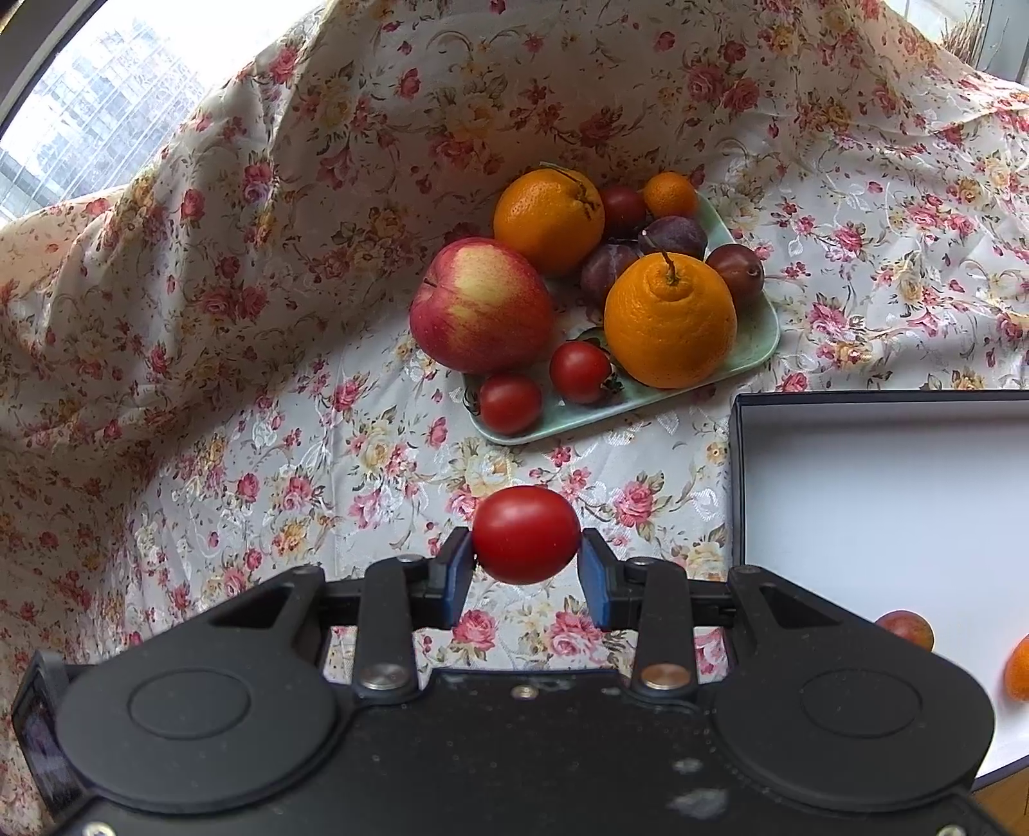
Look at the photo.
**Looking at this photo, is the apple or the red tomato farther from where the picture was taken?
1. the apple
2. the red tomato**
1

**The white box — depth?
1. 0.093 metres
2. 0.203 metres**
2

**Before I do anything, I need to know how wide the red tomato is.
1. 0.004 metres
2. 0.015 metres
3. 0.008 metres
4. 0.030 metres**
4

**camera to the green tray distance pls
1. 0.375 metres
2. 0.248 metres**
2

